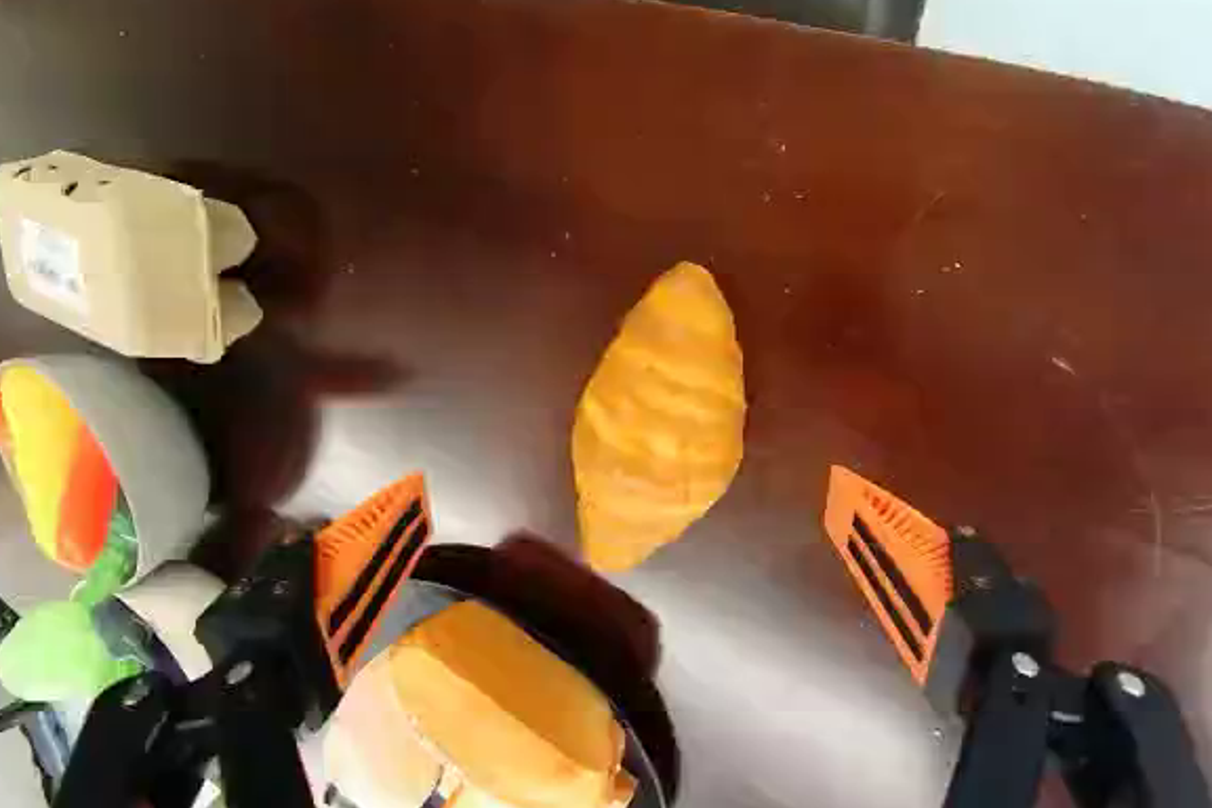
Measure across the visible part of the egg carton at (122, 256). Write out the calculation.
Physical size: about 9.2 cm
Endpoints: (100, 343), (145, 172)
Size in the image = sqrt((145 - 100)^2 + (343 - 172)^2) = 177 px
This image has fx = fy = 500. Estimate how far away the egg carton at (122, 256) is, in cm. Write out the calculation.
Depth = focal length * physical size / size in the image = 500 * 9.2 / 177 = 26.0 cm
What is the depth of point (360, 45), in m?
0.23
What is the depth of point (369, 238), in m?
0.26
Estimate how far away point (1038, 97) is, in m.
0.16
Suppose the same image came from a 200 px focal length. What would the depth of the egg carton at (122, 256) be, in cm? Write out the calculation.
Depth = focal length * physical size / size in the image = 200 * 9.2 / 177 = 10.4 cm
